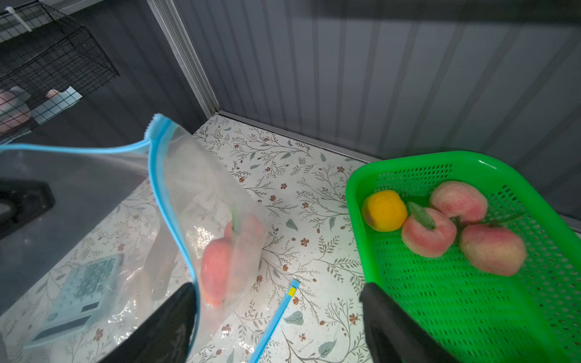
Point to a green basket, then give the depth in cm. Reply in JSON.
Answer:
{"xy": [408, 163], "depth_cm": 36.0}

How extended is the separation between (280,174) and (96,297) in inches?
17.79

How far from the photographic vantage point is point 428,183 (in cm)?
38.4

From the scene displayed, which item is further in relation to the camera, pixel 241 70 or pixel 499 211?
pixel 241 70

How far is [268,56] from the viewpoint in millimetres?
490

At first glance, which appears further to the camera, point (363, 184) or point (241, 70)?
point (241, 70)

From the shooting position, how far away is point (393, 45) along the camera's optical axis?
33.7 centimetres

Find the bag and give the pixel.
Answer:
(194,188)

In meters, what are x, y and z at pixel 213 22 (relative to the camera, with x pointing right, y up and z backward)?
(-0.171, 0.364, -0.511)

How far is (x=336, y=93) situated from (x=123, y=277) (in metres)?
0.60

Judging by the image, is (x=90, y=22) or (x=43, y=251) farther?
(x=43, y=251)

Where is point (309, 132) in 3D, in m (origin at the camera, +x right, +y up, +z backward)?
(0.080, 0.123, -0.591)

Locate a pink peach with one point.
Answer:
(217,263)

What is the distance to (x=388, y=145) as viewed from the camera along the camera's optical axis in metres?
0.47

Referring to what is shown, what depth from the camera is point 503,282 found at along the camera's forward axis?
1.046ft

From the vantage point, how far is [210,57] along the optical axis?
607 mm

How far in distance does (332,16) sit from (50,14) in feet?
1.75

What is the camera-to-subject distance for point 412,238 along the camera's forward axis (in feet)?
1.08

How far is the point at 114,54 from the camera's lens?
504 mm

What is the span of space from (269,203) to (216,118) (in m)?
0.40
